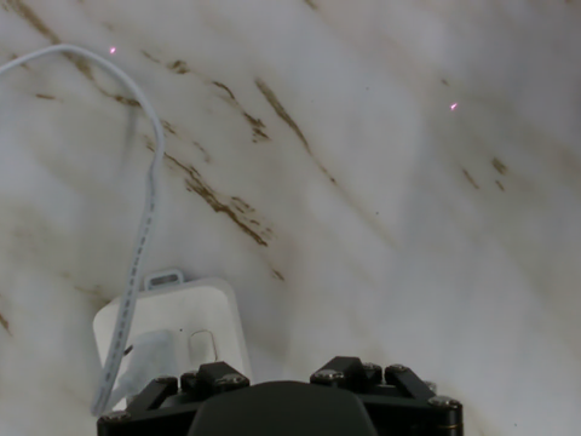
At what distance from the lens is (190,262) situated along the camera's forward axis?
0.32 m

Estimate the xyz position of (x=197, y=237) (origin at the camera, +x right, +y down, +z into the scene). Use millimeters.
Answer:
(-54, 12, 315)

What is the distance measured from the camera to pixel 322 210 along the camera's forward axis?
0.31 m

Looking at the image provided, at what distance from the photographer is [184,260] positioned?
0.32 m

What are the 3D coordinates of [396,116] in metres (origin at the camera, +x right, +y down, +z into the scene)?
(0.059, -0.057, 0.308)

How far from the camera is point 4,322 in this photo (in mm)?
321

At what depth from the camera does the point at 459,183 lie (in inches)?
12.18

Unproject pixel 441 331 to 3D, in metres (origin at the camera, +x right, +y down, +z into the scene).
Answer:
(0.087, 0.065, 0.316)

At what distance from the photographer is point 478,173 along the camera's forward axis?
1.013ft

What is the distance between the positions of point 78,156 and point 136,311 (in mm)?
97

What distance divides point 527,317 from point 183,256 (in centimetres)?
20.0

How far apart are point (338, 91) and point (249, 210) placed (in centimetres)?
8.3

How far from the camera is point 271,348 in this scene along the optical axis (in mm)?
319

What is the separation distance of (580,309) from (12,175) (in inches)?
13.12

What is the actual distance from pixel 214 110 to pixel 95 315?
5.44 inches

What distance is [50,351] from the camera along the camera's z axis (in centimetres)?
32.1

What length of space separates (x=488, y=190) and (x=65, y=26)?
25.4cm

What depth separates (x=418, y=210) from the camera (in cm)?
31.1
